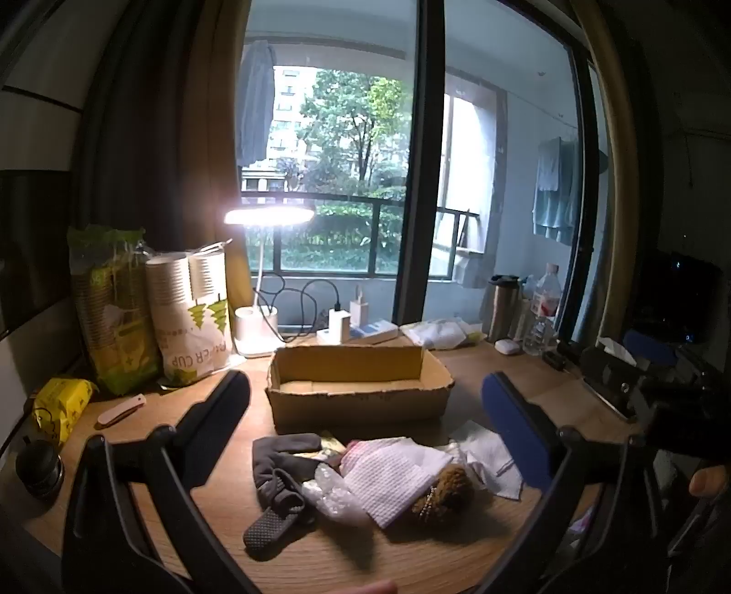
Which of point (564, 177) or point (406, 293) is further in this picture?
point (564, 177)

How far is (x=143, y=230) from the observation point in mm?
337

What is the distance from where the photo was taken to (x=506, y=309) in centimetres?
63.8

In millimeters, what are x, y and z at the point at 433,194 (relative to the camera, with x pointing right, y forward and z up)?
(190, 706, 271)

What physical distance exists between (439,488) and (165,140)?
2.241 feet

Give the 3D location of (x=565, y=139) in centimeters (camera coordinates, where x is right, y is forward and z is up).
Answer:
(136.6, 129.7, 104.7)

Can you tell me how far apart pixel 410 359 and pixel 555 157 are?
184.6 cm

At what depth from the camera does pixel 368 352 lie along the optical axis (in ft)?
1.543

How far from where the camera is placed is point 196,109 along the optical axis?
0.372 meters

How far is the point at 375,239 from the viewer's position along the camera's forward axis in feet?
2.638

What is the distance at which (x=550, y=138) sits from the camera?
4.408ft

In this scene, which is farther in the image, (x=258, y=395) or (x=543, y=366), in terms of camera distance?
(x=543, y=366)

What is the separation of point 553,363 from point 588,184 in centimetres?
88.3

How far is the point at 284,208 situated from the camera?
1.384ft

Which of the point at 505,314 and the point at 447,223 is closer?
the point at 505,314

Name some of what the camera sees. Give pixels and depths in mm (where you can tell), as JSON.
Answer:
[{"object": "white waffle cloth", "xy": [393, 480], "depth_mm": 245}, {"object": "grey glove", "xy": [279, 475], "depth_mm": 241}, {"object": "lit desk lamp", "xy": [270, 220], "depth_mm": 421}, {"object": "brown fuzzy toy", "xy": [443, 494], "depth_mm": 221}, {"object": "open cardboard box", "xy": [361, 389]}]

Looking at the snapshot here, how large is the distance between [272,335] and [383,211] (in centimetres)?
46.4

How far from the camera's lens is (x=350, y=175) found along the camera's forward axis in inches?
28.82
